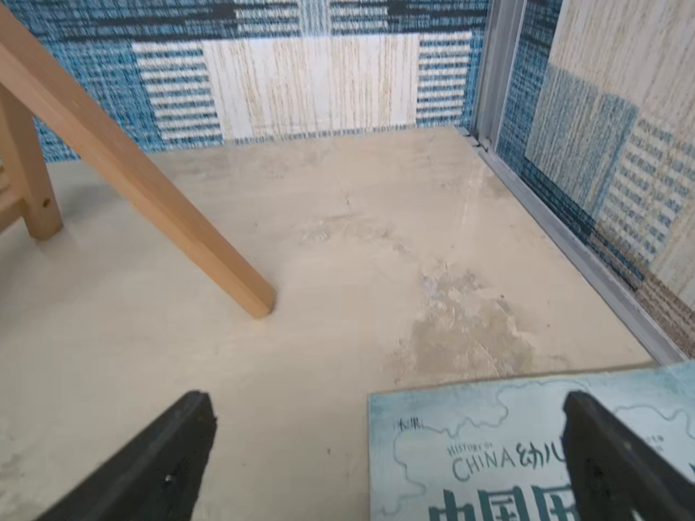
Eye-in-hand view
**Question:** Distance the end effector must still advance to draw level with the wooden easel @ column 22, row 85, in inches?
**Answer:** 3.8

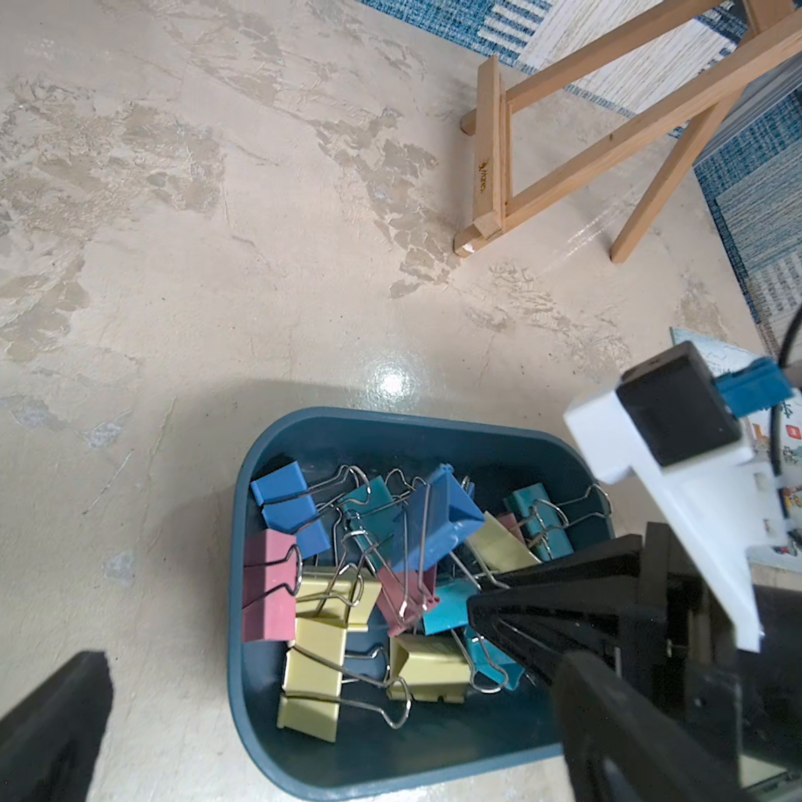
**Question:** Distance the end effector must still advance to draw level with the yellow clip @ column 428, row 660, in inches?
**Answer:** 4.5

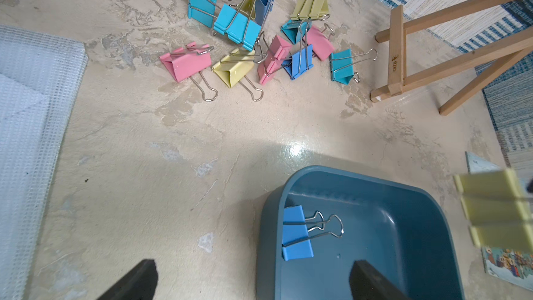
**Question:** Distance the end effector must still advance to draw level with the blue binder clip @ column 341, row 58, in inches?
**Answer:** 12.2

